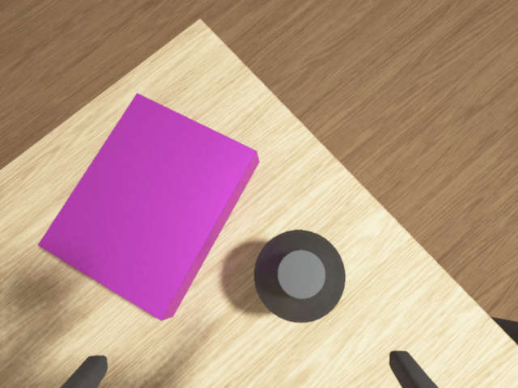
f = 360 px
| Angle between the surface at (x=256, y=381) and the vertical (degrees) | 90 deg |
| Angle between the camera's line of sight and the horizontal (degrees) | 76 deg |
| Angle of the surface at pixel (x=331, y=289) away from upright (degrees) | 38 deg |
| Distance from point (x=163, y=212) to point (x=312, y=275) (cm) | 17.9cm |
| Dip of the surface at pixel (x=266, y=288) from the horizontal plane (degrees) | 52 deg |
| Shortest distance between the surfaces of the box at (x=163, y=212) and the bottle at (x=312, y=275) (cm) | 5.6cm |
